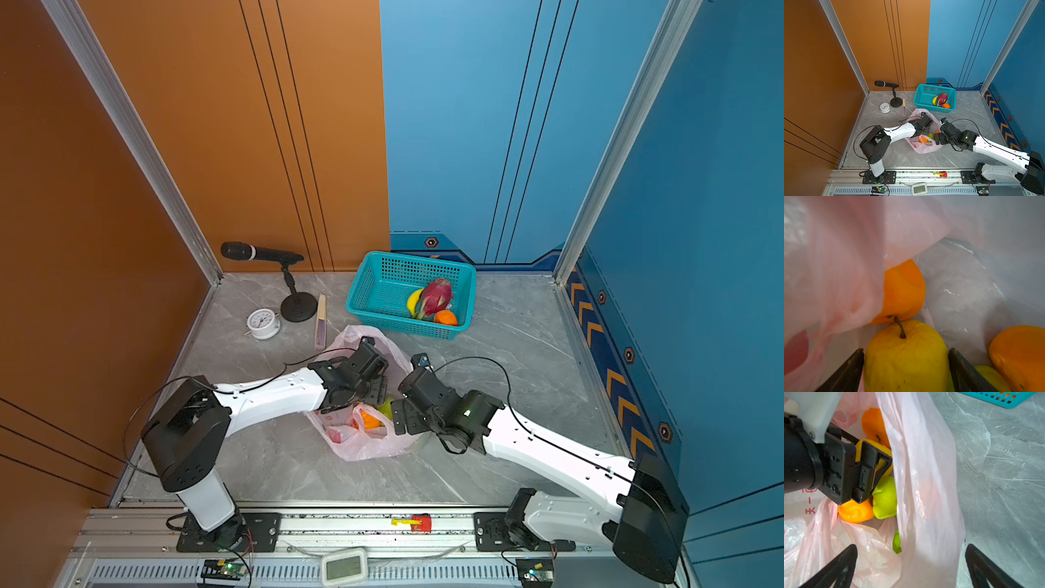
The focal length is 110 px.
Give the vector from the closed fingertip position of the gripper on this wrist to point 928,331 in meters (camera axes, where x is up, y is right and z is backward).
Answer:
(0.019, 0.020, -0.002)

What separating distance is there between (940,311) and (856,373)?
111mm

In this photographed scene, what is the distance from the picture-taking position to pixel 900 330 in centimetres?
9.4

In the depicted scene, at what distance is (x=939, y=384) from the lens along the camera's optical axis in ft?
0.258

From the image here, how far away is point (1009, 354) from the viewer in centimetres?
11.5

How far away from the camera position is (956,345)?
0.148 metres

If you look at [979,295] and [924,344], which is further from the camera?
[979,295]

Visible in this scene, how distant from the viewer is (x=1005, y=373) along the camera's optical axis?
0.124 meters

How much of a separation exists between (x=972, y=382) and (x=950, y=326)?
0.268ft

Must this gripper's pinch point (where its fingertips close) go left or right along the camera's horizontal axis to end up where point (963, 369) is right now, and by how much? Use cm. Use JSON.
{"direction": "right", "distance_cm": 4.1}

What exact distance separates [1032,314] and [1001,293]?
0.049 m

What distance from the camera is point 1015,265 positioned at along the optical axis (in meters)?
0.167

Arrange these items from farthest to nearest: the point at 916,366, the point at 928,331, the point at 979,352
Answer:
the point at 979,352 > the point at 928,331 > the point at 916,366

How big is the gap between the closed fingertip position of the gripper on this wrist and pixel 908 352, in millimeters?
20

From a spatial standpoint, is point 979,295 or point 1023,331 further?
point 979,295

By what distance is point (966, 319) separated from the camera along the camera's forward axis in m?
0.152

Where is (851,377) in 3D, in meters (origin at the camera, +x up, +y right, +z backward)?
(-0.050, -0.040, -0.068)

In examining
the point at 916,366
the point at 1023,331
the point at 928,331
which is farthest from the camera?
the point at 1023,331

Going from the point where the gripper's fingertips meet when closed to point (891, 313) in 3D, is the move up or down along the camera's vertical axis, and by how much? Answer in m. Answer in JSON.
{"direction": "up", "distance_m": 0.033}

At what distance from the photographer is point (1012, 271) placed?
6.53 inches

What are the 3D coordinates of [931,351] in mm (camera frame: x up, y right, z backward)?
(-39, 12, -82)

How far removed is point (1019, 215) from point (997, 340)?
0.177 m

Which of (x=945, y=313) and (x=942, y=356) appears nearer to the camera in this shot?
(x=942, y=356)

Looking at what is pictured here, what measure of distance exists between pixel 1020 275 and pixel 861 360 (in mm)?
221

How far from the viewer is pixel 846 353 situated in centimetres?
13.2

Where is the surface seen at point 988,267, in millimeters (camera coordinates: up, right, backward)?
(35, 104, -163)
